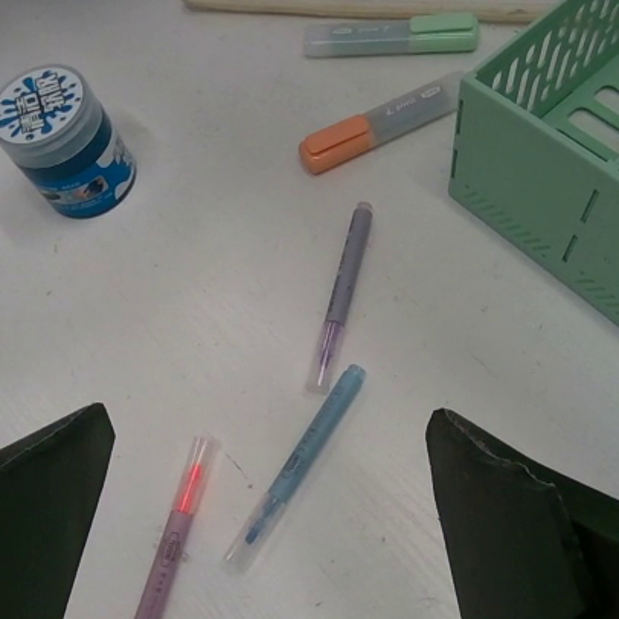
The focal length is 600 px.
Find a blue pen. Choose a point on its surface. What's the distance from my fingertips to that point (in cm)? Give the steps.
Where the fingertips would meet: pixel (267, 423), depth ≈ 14.9 cm
Blue pen: pixel (264, 519), depth ≈ 29.7 cm
Ahead = object depth - fingertip depth = 29.7 - 14.9 = 14.8 cm
Right of the fingertips ≈ -0.8 cm
Down from the fingertips ≈ 6.4 cm
Straight-line distance = √(ahead² + right² + down²) = √(14.8² + (-0.8)² + 6.4²) = 16.1 cm
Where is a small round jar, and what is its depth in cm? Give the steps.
Pixel: (46, 119)
Edges: (25, 174), (103, 110)
Apparent size = √((103 - 25)² + (174 - 110)²) = 101 px
Physical size ≈ 6.0 cm
Distance from the camera = focal length · physical size / apparent size = 600 · 6.0 / 101 = 35.6 cm
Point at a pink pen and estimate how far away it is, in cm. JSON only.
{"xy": [151, 606], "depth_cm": 28.9}
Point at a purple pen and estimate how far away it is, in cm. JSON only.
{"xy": [359, 232], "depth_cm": 35.2}
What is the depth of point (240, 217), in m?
0.38
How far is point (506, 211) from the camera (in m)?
0.32
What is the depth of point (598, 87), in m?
0.36
